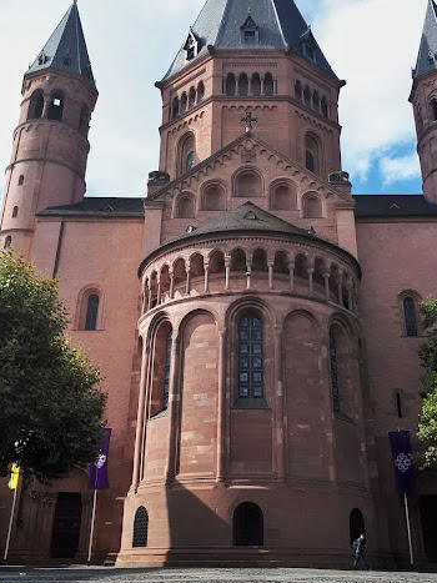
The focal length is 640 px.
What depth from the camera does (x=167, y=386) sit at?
2782 cm

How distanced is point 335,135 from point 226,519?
28109 millimetres

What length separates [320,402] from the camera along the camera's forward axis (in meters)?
26.3

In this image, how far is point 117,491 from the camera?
3025 cm

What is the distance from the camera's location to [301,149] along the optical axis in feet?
133

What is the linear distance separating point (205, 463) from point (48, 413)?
6329 mm

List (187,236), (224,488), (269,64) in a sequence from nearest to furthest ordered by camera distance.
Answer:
(224,488) < (187,236) < (269,64)

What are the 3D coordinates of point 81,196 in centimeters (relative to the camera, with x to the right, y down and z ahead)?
(-909, -632, 4256)

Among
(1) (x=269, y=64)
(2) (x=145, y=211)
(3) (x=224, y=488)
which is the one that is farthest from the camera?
(1) (x=269, y=64)

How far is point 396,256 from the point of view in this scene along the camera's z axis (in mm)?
35950

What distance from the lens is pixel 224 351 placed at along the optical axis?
26.4 metres

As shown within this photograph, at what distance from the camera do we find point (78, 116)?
143ft

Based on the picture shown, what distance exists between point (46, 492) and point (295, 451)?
500 inches

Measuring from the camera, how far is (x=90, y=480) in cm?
2925

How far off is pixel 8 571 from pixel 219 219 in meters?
17.9

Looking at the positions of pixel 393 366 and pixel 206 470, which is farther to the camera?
pixel 393 366

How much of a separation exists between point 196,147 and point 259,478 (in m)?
23.4

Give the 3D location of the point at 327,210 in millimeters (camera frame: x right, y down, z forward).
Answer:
(6010, -4469, 35039)

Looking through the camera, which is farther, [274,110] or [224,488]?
[274,110]

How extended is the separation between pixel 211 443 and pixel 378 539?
355 inches

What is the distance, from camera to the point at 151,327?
29441 mm

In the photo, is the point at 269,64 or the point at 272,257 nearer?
the point at 272,257

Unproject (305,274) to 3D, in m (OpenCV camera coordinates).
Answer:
(3.92, -0.80, 28.91)
